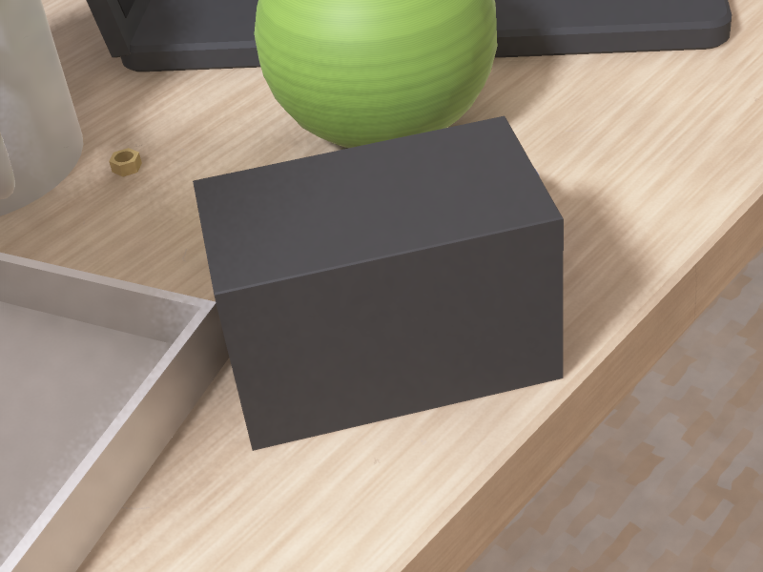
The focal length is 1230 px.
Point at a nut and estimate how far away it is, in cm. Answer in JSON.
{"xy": [125, 162], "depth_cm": 43.4}
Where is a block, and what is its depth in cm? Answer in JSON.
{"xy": [384, 279], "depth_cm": 30.3}
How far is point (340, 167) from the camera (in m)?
0.329
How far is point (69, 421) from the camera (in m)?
0.342
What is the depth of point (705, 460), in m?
1.370
